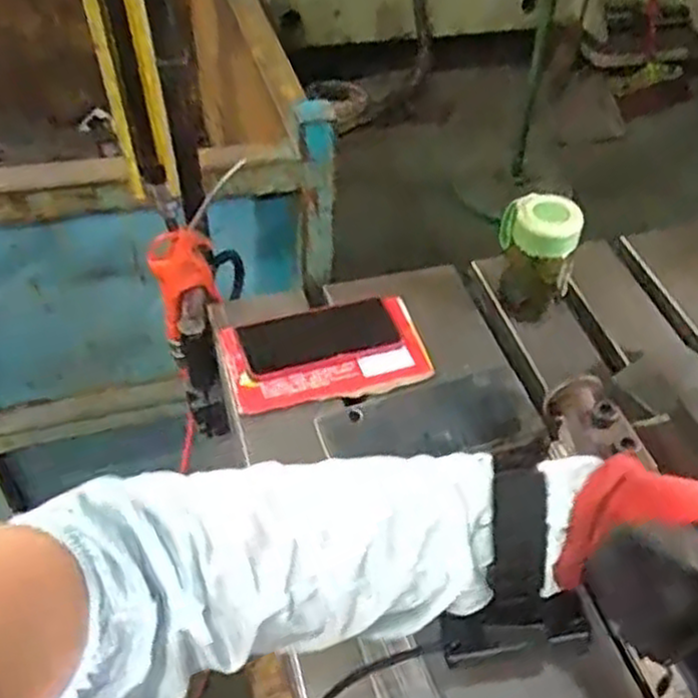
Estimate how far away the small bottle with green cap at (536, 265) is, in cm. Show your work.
Opposite edges: (548, 193), (522, 322)
Actual span ≈ 13.8 cm
Span in pixels = √((548 − 522)² + (322 − 193)²) = 132 px
Focal length ≈ 770 px
Depth = focal length × actual span ÷ span in pixels = 770 × 13.8 ÷ 132 = 80.5 cm
